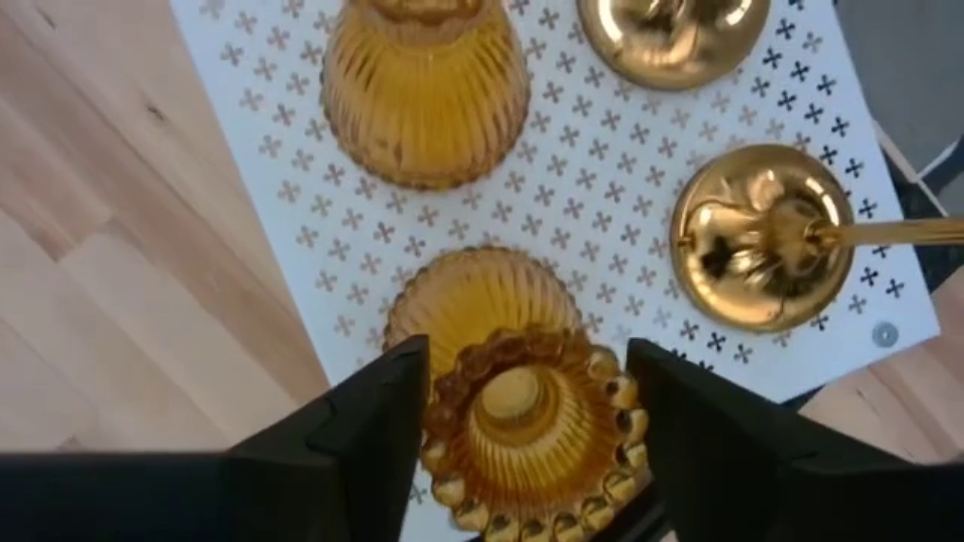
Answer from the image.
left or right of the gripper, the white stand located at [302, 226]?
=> left
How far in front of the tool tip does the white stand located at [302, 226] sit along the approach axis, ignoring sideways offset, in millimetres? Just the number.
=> 59
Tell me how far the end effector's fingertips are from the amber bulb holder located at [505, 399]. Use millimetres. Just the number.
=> 12
